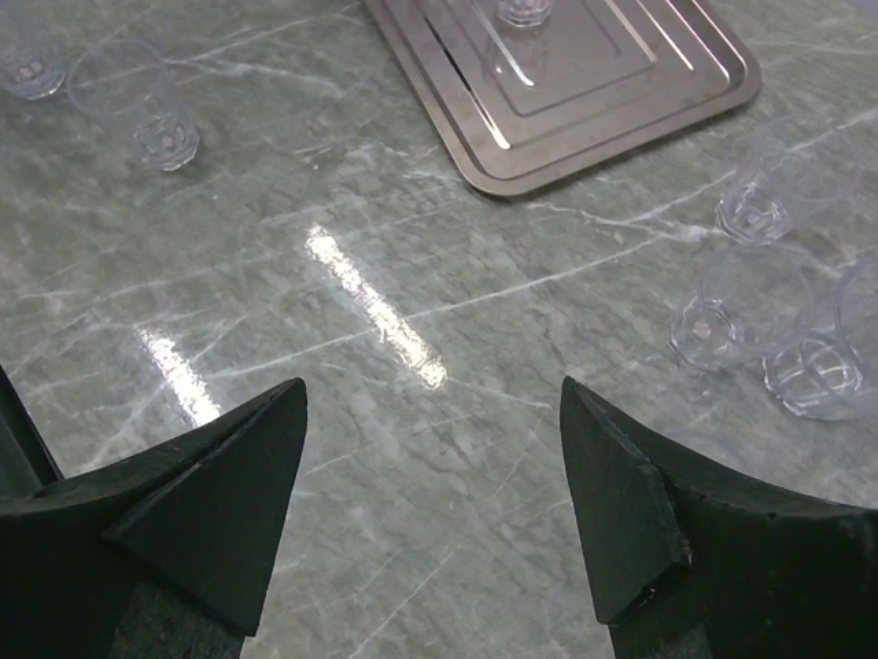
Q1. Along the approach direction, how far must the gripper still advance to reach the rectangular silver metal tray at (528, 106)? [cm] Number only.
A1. 32.5

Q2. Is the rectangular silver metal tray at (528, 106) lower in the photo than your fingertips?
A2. no

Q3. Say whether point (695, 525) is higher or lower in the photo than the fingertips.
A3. lower

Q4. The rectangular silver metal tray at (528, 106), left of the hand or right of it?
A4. right

